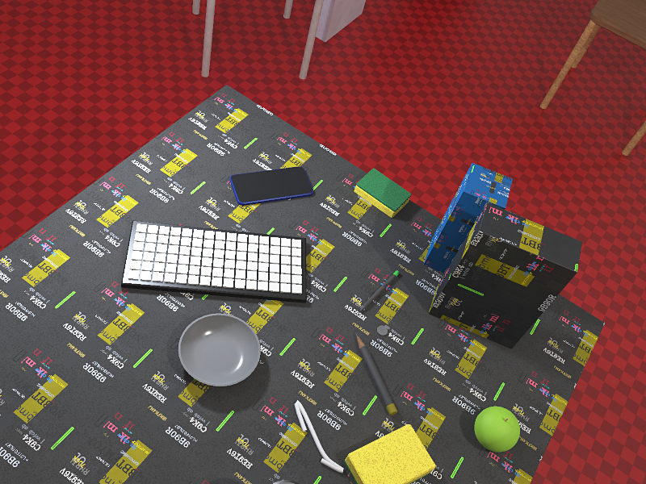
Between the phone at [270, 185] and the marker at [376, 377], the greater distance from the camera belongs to the phone.
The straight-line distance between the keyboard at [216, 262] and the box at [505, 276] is 469 mm.
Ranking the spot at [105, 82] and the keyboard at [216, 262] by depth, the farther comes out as the spot at [105, 82].
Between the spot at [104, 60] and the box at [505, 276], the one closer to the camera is the box at [505, 276].
